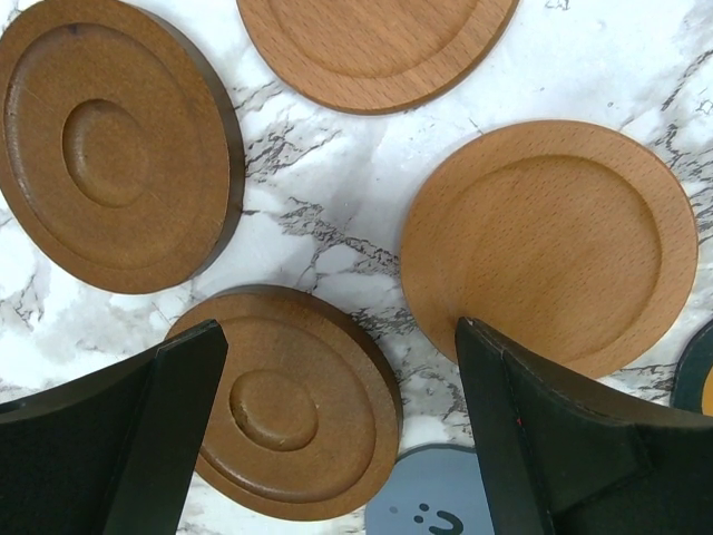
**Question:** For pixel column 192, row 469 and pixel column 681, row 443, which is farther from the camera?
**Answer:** pixel column 192, row 469

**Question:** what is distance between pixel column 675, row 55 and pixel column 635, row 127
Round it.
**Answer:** 0.02 metres

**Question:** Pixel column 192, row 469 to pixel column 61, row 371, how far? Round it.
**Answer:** 0.15 metres

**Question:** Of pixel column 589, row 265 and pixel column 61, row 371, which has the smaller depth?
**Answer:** pixel column 589, row 265

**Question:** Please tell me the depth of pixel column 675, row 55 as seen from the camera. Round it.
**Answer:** 0.12 metres

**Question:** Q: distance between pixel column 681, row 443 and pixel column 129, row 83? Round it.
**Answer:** 0.18 metres

